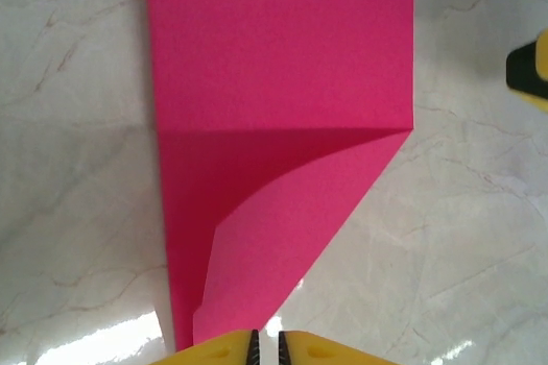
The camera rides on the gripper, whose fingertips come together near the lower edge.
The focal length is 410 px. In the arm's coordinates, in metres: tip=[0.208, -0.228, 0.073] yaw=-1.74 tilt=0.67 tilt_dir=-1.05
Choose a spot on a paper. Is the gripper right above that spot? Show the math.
Paper: at (282, 43)
Spot straight below the gripper: (182, 292)
Offset right in the picture ≈ 0.039 m
Offset up in the picture ≈ 0.089 m
Picture right, in the arm's axes = (cos(yaw), sin(yaw)) = (cos(-1.74), sin(-1.74)) = (-0.168, -0.986)
Picture up, in the arm's axes = (-sin(yaw), cos(yaw)) = (0.986, -0.168)
Move = offset right × picture right + offset up × picture up = 0.039 × (-0.168, -0.986) + 0.089 × (0.986, -0.168) = (0.081, -0.053) m
Target = tip + move = (0.208, -0.228) + (0.081, -0.053) = (0.289, -0.281) m
Distance to move = √(0.081² + (-0.053)²) = 0.097 m
Lined up (within 0.02 m)? 0.097 ≥ 0.02, so no
